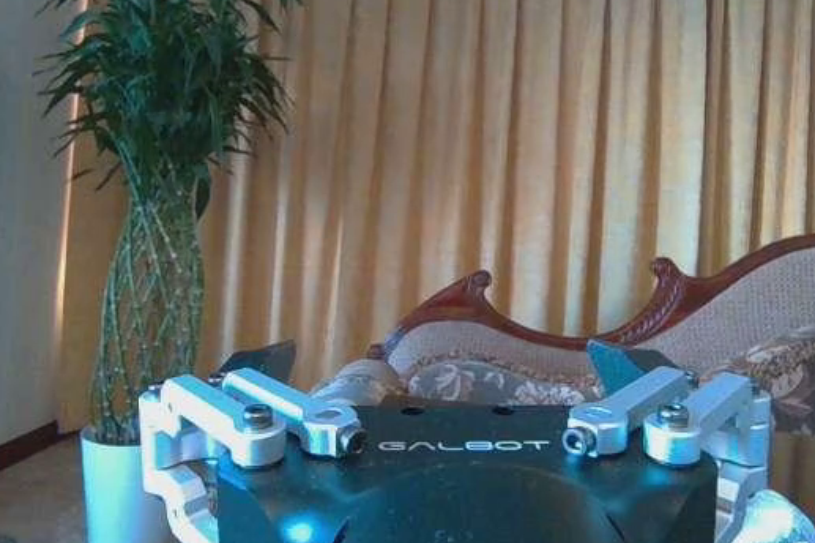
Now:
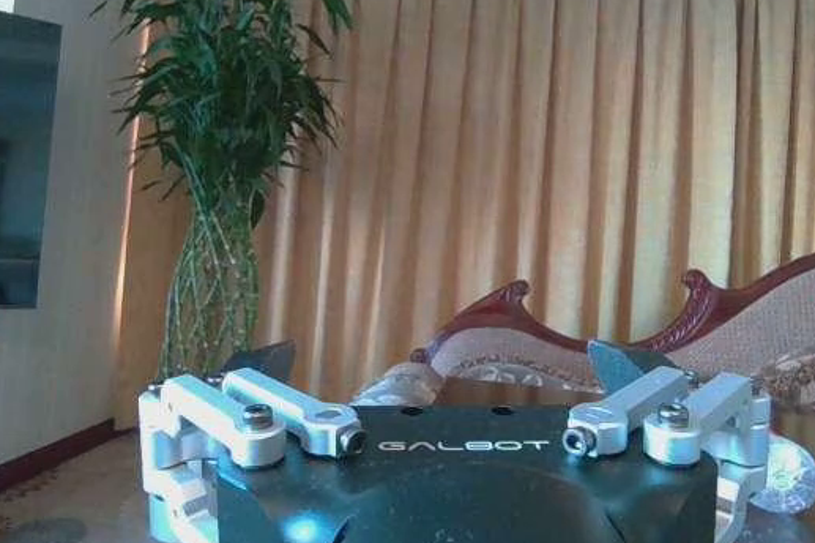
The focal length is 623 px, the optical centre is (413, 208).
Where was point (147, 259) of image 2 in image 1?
[89, 252]
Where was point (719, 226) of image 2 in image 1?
[688, 211]
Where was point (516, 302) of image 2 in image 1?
[477, 293]
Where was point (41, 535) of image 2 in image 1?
out of view
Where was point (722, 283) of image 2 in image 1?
[691, 271]
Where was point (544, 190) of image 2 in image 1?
[508, 175]
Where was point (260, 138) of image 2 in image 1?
[202, 121]
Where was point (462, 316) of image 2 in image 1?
[422, 309]
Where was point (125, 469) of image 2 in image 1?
[66, 478]
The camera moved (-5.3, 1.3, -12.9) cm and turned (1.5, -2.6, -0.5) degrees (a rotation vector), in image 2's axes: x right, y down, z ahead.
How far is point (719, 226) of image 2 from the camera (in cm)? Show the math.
Same point in image 1: (688, 211)
Lens distortion: small
Without the rotation = (688, 211) rotated by (-1.5, 2.6, 0.5) degrees = (723, 230)
Parallax in x = 723 - 719 = 4 px, too small to triangulate
Depth by eye ~ 244.6 cm
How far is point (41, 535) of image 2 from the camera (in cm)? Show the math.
Same point in image 1: out of view, so can't triangulate
Depth by eye ~ 195.8 cm
